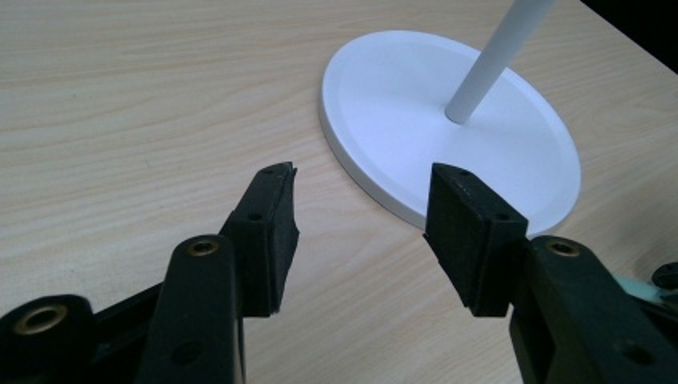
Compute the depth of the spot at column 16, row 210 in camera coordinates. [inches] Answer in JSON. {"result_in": 6.5}
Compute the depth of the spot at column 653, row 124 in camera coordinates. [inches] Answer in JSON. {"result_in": 13.9}
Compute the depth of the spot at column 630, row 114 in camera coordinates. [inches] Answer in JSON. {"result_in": 13.9}
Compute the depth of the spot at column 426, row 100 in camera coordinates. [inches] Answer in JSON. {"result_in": 10.6}
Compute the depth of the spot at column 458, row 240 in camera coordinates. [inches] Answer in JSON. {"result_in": 3.6}
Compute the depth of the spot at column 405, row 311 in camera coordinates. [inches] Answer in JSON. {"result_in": 7.2}
